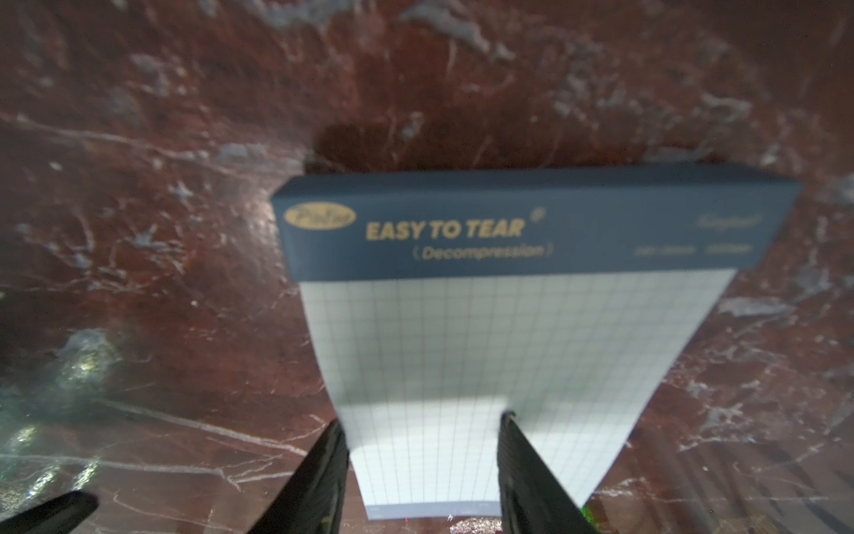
**What is the lateral distance, with direction, from the gripper tips to the dark blue header @ x=508, y=222, in centimetres?**
Something like 1.5 centimetres right.

**Q: in the tool frame, how should the end effector translate to align with the top page @ x=485, y=346, in centimetres?**
1.6 centimetres right and 3.7 centimetres up, then it's aligned.

